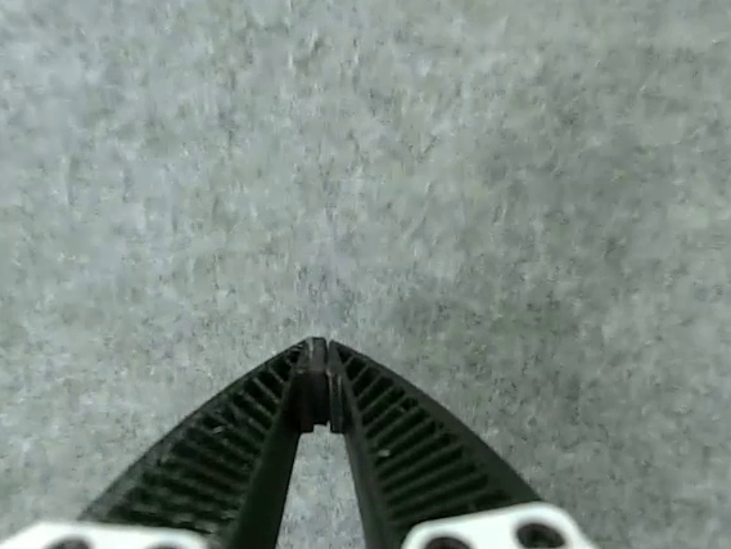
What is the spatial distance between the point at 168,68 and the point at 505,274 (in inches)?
6.13

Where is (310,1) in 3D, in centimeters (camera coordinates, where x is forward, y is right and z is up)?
(24.3, -2.3, 11.4)

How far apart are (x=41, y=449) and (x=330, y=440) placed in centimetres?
9.4

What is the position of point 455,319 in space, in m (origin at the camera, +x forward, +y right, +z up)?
(0.202, 0.031, -0.015)

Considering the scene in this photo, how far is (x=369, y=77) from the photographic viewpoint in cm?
23.1

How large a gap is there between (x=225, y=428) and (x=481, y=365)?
11.5cm

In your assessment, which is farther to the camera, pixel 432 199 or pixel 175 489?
pixel 432 199

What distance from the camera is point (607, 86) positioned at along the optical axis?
229 millimetres

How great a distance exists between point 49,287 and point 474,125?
0.17m

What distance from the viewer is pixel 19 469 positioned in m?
0.19

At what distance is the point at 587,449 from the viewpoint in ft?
0.62

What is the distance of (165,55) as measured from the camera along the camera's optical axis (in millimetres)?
236

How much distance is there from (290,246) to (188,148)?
58 mm

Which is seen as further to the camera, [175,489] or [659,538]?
[659,538]

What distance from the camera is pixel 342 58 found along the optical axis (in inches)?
9.22

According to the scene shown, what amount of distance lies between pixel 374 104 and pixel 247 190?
0.06 m

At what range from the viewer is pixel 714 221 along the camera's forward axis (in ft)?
0.70

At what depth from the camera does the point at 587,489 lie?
0.610 ft

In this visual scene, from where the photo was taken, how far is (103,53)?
23.6 centimetres

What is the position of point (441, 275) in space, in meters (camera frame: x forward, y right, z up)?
(0.207, 0.027, 0.000)

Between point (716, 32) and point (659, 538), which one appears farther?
point (716, 32)

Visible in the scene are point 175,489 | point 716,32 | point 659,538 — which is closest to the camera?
point 175,489

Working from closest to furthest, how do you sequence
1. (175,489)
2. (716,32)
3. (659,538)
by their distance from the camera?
(175,489)
(659,538)
(716,32)
